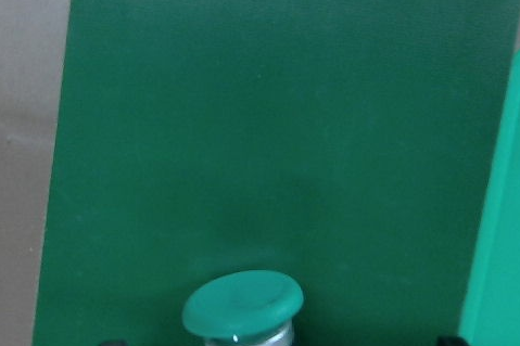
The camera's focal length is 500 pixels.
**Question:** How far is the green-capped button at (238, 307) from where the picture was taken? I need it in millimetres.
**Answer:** about 158 millimetres

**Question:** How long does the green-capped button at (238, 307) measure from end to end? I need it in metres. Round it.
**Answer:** about 0.04 metres

